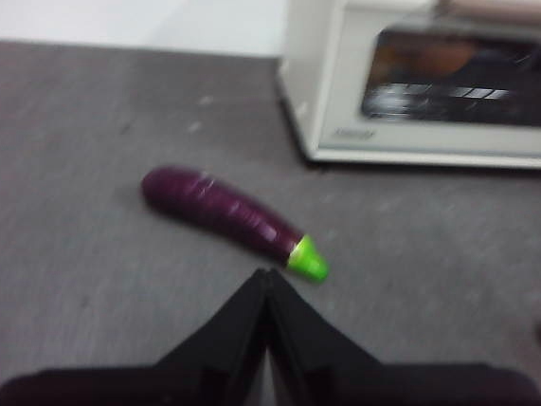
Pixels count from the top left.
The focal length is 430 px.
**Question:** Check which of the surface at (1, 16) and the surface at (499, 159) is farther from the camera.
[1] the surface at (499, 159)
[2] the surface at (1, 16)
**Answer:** 2

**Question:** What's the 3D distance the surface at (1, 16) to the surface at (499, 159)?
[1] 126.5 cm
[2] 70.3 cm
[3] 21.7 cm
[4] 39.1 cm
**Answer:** 2

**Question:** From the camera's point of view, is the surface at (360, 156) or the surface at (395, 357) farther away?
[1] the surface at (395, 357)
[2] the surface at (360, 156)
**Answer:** 2

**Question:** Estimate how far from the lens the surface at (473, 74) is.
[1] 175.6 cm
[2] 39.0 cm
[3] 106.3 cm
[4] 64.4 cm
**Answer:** 2

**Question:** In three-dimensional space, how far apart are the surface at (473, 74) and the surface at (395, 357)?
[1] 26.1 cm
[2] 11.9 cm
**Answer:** 1

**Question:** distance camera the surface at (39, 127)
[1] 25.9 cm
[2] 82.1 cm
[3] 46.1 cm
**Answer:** 3

